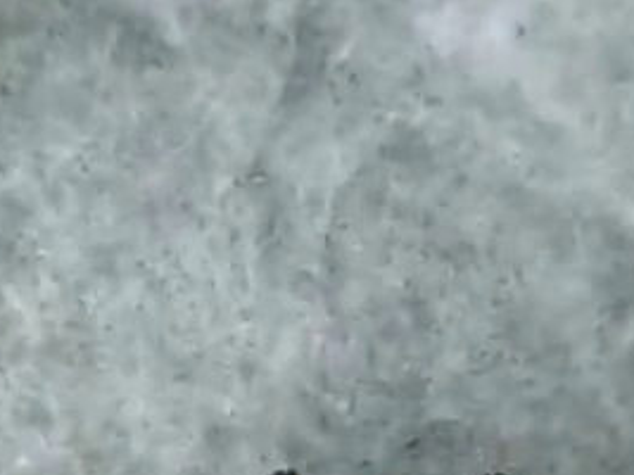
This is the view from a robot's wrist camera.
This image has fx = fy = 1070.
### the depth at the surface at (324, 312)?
Approximately 136 millimetres.

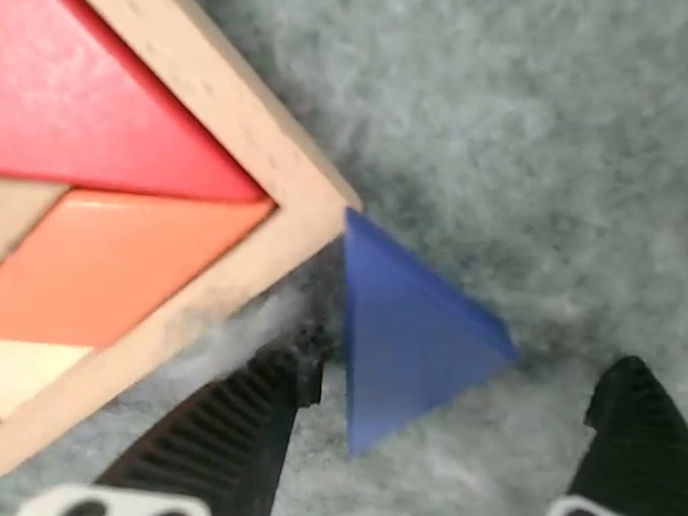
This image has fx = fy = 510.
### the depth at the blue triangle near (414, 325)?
Approximately 93 millimetres.

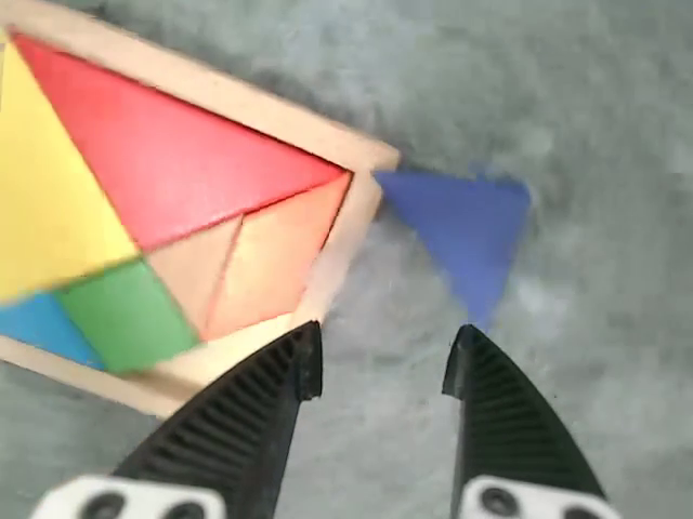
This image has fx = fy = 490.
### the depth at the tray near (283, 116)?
Approximately 134 millimetres.

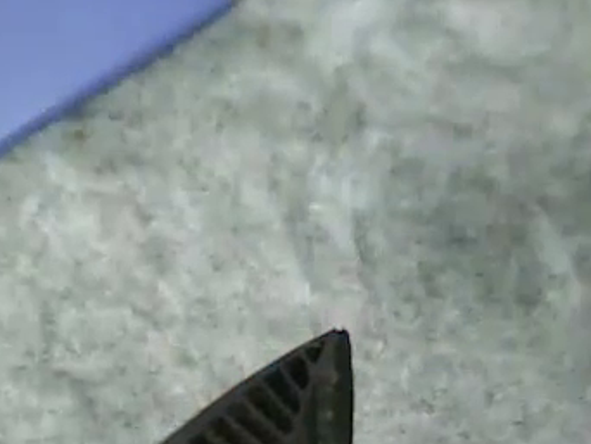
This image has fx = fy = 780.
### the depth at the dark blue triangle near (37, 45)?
Approximately 140 millimetres.

